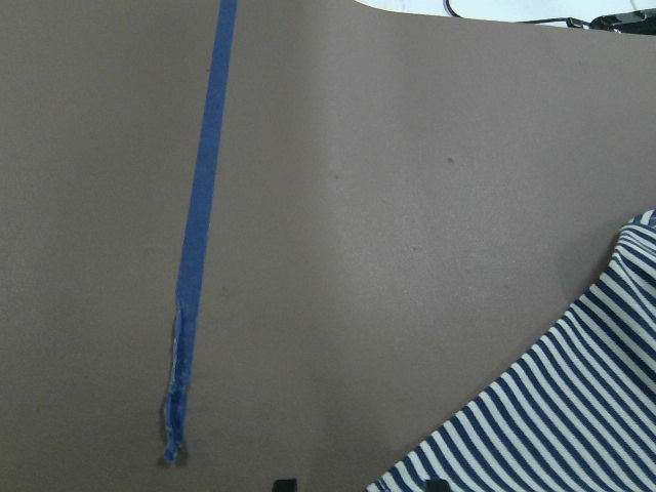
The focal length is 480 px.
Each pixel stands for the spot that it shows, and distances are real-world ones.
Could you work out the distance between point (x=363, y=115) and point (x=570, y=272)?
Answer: ~12.8 cm.
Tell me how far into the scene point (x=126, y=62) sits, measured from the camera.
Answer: ~25.7 cm.
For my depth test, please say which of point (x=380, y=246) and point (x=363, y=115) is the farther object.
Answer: Point (x=363, y=115).
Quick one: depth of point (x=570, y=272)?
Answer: ~21.9 cm.
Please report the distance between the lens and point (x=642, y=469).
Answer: ~17.6 cm.
